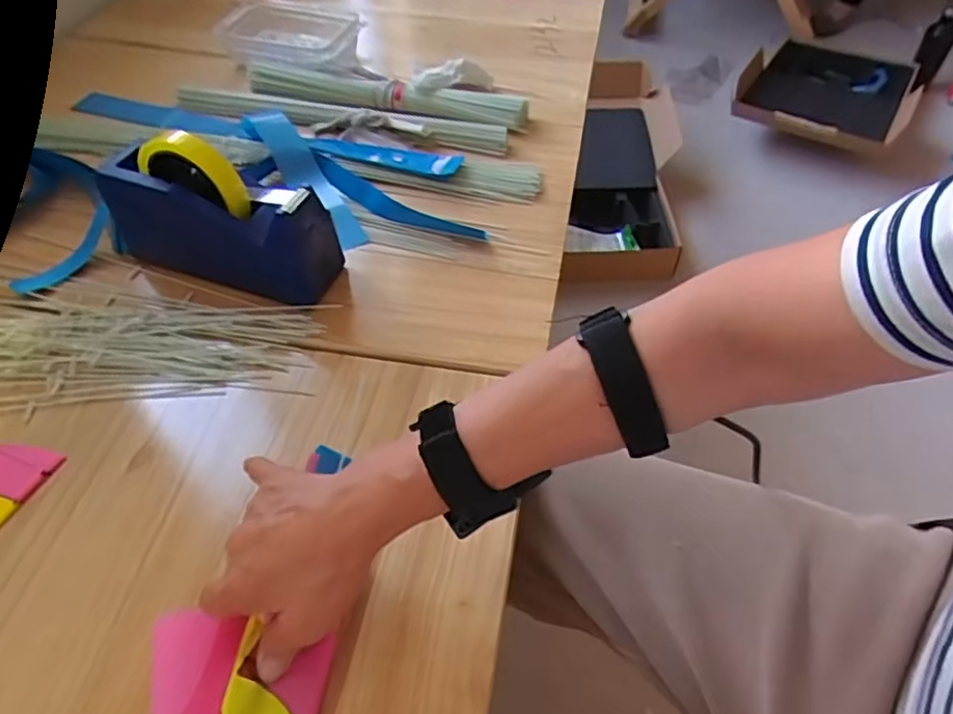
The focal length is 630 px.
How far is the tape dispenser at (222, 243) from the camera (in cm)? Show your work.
Edge pixels: (100, 195), (344, 259)
Real size ≈ 22.5 cm
Size in pixels = √((344 - 100)² + (259 - 195)²) = 252 px
Distance from the camera = focal length · real size / size in pixels = 630 · 22.5 / 252 = 56.2 cm
